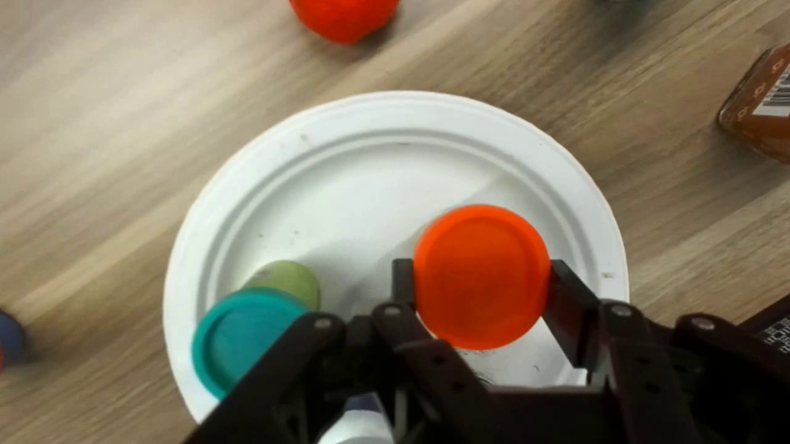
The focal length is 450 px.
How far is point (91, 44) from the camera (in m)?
0.190
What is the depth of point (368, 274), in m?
0.227
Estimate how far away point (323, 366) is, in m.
0.107
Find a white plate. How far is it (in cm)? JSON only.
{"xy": [324, 198], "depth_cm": 21.3}
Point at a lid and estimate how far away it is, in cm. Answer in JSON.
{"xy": [481, 254], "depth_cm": 15.8}
